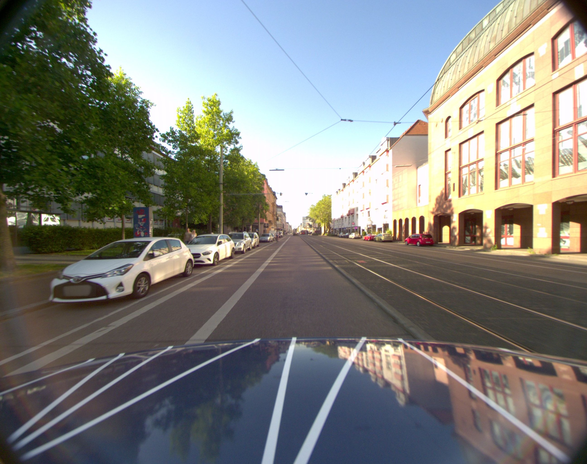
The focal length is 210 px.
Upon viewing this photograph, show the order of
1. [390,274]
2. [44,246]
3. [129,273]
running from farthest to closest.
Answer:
[44,246], [390,274], [129,273]

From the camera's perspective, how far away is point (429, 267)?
1204 centimetres

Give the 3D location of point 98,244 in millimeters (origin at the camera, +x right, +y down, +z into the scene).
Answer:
(-13900, 708, 14627)

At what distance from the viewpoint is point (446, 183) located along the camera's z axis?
22.5m

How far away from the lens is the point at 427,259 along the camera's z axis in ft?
56.2

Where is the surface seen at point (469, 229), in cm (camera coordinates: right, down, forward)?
(1999, -51, 2354)

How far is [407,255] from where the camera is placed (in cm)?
2018

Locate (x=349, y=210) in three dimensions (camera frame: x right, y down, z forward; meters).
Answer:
(16.20, -7.11, 61.14)

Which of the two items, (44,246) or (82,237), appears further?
(82,237)

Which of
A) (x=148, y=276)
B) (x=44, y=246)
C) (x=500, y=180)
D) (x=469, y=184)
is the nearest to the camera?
(x=148, y=276)

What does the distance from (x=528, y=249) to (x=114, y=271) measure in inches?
1054

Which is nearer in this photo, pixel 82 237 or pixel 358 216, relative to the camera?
pixel 82 237

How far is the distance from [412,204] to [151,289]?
126 ft

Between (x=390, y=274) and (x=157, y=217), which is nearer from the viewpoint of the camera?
(x=390, y=274)

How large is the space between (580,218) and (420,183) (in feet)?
70.2

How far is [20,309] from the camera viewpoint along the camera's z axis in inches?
188

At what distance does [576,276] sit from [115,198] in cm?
2143

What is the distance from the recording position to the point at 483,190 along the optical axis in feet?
58.8

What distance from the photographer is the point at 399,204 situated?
34938 millimetres

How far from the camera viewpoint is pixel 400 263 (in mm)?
13437

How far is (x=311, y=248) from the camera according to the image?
27727mm

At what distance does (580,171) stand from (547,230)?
365 cm

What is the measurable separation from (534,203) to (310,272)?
16.4 meters
